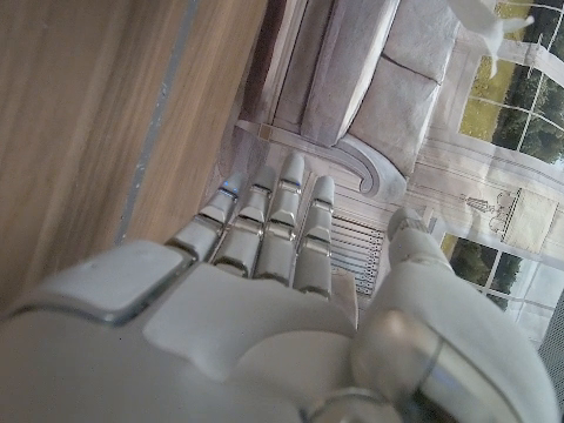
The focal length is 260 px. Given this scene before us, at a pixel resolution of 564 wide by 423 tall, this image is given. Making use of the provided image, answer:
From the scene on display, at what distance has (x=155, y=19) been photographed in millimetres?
193

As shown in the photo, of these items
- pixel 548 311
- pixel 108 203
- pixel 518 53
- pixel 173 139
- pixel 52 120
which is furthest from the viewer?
pixel 548 311

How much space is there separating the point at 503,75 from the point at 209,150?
0.596 meters

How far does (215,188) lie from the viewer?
0.514 meters

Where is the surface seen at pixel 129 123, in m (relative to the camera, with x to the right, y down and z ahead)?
(-0.108, -0.058, 0.201)

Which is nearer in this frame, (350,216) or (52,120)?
(52,120)

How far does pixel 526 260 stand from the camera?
1.696 feet

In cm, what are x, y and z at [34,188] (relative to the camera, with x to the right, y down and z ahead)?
(-12.0, -1.0, 14.0)

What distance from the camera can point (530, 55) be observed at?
0.492 m

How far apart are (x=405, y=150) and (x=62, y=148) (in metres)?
0.548

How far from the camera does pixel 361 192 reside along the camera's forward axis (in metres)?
0.536

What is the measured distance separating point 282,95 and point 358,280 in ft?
1.230

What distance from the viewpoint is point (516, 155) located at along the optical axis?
0.502 m

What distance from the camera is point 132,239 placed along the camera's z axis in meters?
0.262

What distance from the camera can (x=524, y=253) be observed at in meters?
0.516

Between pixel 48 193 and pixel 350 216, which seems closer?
pixel 48 193

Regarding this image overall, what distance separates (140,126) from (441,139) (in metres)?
0.546

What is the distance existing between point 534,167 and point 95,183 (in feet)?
2.381

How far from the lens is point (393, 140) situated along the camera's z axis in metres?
0.532

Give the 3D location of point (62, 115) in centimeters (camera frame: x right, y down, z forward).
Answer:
(-10.9, -4.4, 14.3)

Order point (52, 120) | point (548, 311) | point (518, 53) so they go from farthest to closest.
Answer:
point (548, 311), point (518, 53), point (52, 120)

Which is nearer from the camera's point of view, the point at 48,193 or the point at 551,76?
the point at 48,193

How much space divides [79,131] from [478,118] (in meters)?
0.646
